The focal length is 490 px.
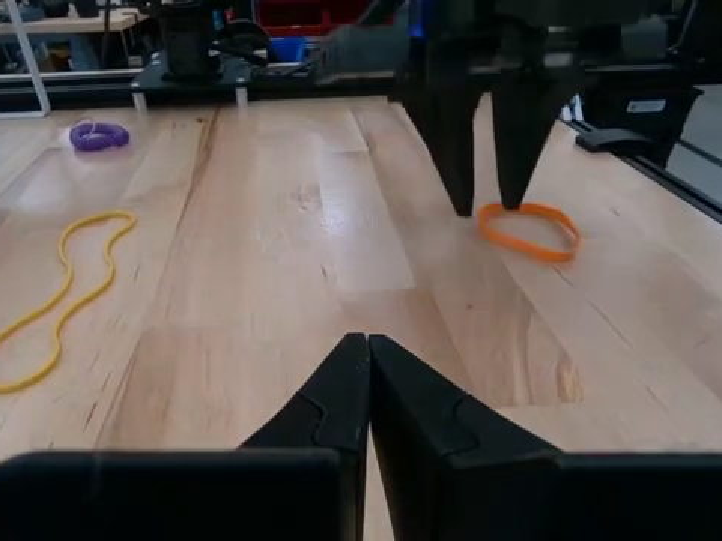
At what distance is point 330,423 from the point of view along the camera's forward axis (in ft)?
0.22

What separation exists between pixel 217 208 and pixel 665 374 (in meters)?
0.26

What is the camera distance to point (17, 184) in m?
0.35

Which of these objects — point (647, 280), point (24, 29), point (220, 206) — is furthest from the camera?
point (24, 29)

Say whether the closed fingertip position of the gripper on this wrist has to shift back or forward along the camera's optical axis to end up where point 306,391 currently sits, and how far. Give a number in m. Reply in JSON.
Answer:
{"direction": "back", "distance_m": 0.033}

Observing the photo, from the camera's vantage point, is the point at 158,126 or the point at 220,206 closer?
the point at 220,206

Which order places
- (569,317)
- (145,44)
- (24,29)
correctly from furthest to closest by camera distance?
(145,44) > (24,29) > (569,317)

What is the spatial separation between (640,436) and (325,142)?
0.33 meters

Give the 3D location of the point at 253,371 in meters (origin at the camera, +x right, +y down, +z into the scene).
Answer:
(-0.045, 0.042, 0.200)

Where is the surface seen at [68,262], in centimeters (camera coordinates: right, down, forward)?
(-16.5, -0.5, 26.1)

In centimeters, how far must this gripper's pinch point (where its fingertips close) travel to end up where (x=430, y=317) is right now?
12.6

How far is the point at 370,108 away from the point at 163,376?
1.268 ft

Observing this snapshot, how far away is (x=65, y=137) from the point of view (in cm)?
43.0

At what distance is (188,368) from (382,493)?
0.311 ft

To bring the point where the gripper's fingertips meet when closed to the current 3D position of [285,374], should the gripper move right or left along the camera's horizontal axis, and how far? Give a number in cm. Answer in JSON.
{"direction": "left", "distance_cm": 3.3}

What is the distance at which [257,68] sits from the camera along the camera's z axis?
53.7cm

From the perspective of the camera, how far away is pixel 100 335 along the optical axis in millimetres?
214

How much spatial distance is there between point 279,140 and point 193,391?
0.28 m

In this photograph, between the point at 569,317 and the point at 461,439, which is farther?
the point at 569,317

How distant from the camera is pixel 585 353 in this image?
21.5cm

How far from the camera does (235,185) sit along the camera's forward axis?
0.35 m

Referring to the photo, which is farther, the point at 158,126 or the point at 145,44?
the point at 145,44

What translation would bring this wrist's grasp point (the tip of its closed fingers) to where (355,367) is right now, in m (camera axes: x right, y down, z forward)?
(-0.003, -0.003, -0.023)

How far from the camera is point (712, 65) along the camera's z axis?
593mm

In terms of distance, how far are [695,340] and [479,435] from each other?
20.9 cm

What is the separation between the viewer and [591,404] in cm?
19.3

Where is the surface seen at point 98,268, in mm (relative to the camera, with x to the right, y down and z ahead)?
(-145, -1, 258)
